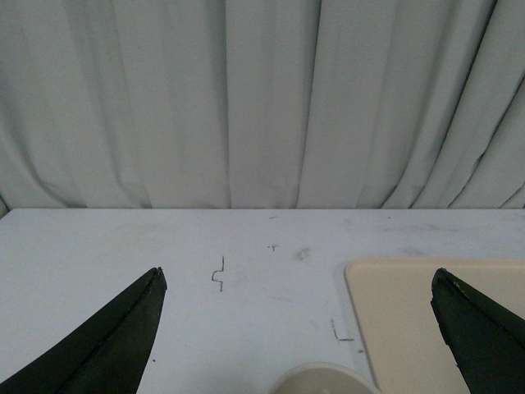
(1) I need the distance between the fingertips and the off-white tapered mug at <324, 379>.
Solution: Approx. 7.8in.
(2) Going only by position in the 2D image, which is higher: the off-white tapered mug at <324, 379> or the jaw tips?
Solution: The jaw tips.
